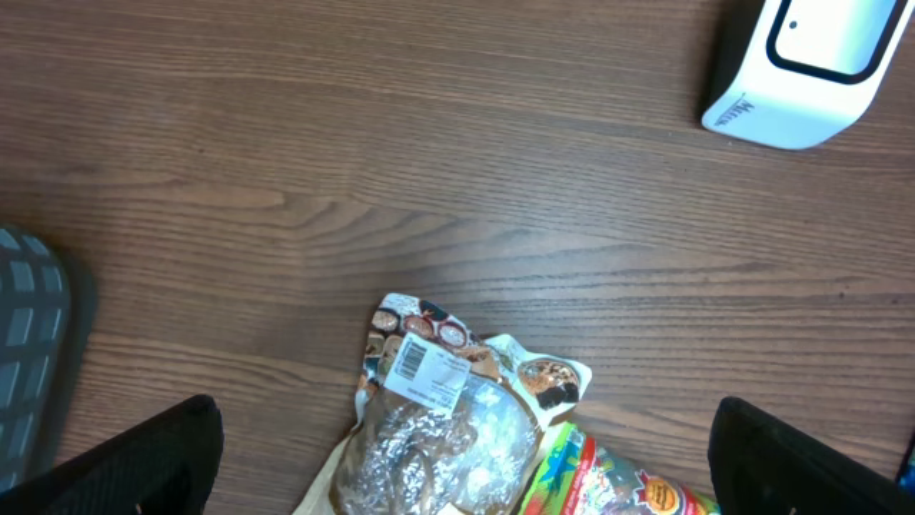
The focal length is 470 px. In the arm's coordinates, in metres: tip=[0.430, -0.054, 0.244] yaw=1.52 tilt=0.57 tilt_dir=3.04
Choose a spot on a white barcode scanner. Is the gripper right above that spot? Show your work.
White barcode scanner: pixel (808, 49)
Going straight down, the gripper lands at: (447, 345)
Error right in the picture ≈ 0.230 m
Error up in the picture ≈ 0.193 m
Picture right, in the arm's axes = (cos(yaw), sin(yaw)) = (cos(1.52), sin(1.52)) = (0.051, 0.999)
Picture up, in the arm's axes = (-sin(yaw), cos(yaw)) = (-0.999, 0.051)
Move = error right · picture right + error up · picture up = 0.230 · (0.051, 0.999) + 0.193 · (-0.999, 0.051) = (-0.181, 0.240) m
Goal = tip + move = (0.430, -0.054) + (-0.181, 0.240) = (0.249, 0.186) m
Distance to move = √((-0.181)² + 0.240²) = 0.301 m
Lined up (within 0.02 m)? 0.301 ≥ 0.02, so no
